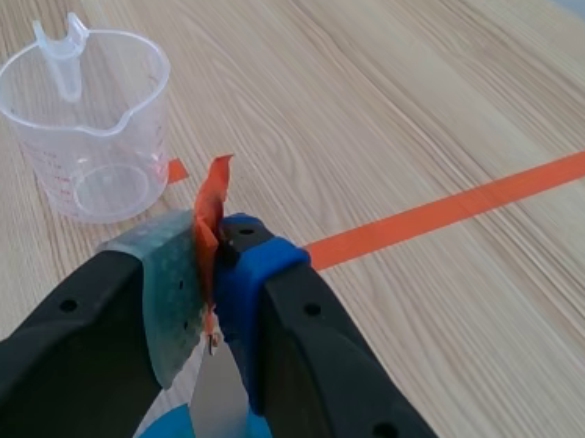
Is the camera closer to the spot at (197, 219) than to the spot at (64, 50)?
Yes.
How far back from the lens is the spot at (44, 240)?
~35.8 cm.
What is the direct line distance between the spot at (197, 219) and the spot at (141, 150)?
~21.4 cm.
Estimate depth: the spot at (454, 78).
~47.6 cm.
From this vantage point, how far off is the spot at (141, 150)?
~32.4 cm.
